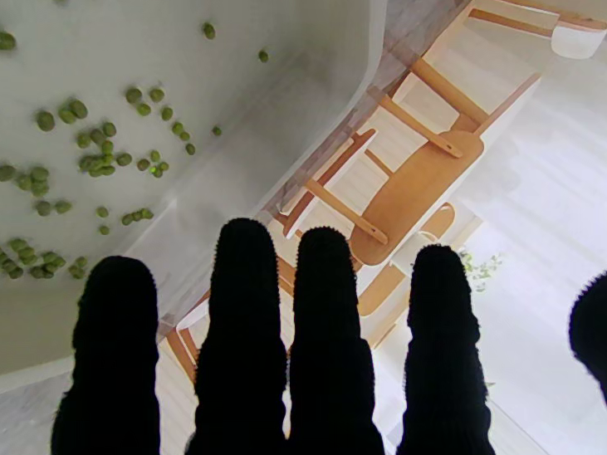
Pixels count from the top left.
depth at point 427,196 (metres) ... 0.466
point 190,322 or point 17,36 in front ... point 17,36
camera depth of point 575,218 (metres) ... 0.409
front-most of point 506,36, point 22,272 ... point 22,272
point 536,70 camera distance (metres) ... 0.464
